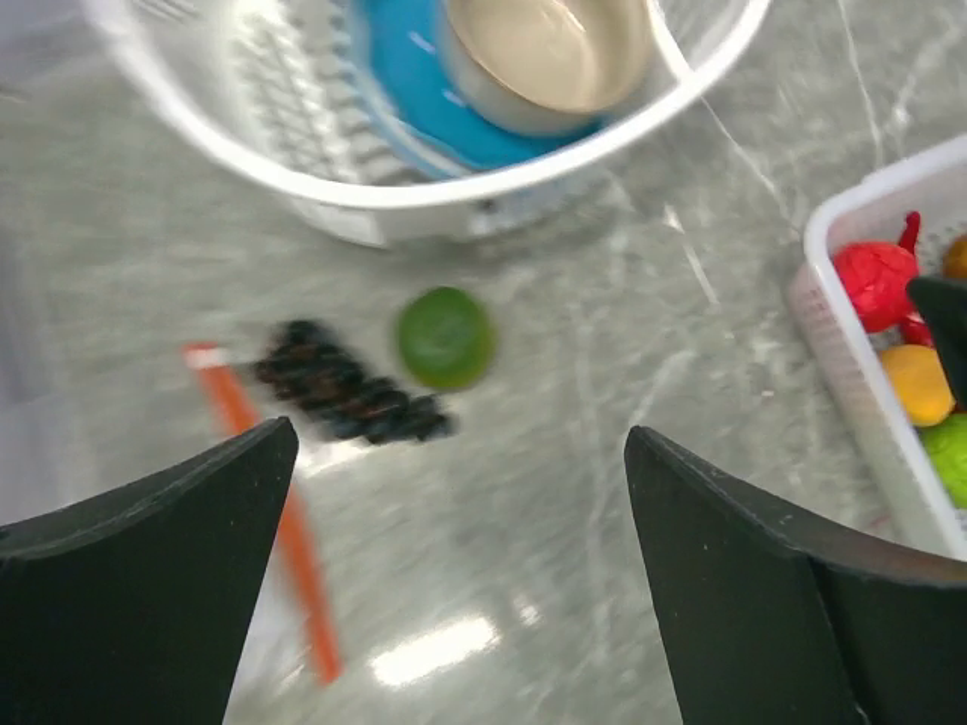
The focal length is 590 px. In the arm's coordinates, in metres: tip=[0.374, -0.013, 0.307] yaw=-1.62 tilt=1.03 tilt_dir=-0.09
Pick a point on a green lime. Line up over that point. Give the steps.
Green lime: pixel (444, 333)
Where the gripper would land: (447, 449)
Offset right in the image ≈ -0.005 m
Offset up in the image ≈ 0.079 m
Image right, in the arm's axes = (cos(yaw), sin(yaw)) = (cos(-1.62), sin(-1.62)) = (-0.049, -0.999)
Image up, in the arm's axes = (-sin(yaw), cos(yaw)) = (0.999, -0.049)
Move = offset right × image right + offset up × image up = -0.005 × (-0.049, -0.999) + 0.079 × (0.999, -0.049) = (0.079, 0.001) m
Goal = tip + move = (0.374, -0.013) + (0.079, 0.001) = (0.453, -0.012) m
Length of the move = √(0.079² + 0.001²) = 0.079 m
Lined up before the move (within 0.02 m)? 0.079 ≥ 0.02, so no
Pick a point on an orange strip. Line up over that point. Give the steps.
Orange strip: pixel (203, 355)
Where the gripper would land: (447, 449)
Offset right in the image ≈ -0.191 m
Offset up in the image ≈ 0.069 m
Image right, in the arm's axes = (cos(yaw), sin(yaw)) = (cos(-1.62), sin(-1.62)) = (-0.049, -0.999)
Image up, in the arm's axes = (-sin(yaw), cos(yaw)) = (0.999, -0.049)
Move = offset right × image right + offset up × image up = -0.191 × (-0.049, -0.999) + 0.069 × (0.999, -0.049) = (0.078, 0.187) m
Goal = tip + move = (0.374, -0.013) + (0.078, 0.187) = (0.452, 0.174) m
Length of the move = √(0.078² + 0.187²) = 0.203 m
Lined up before the move (within 0.02 m)? 0.203 ≥ 0.02, so no
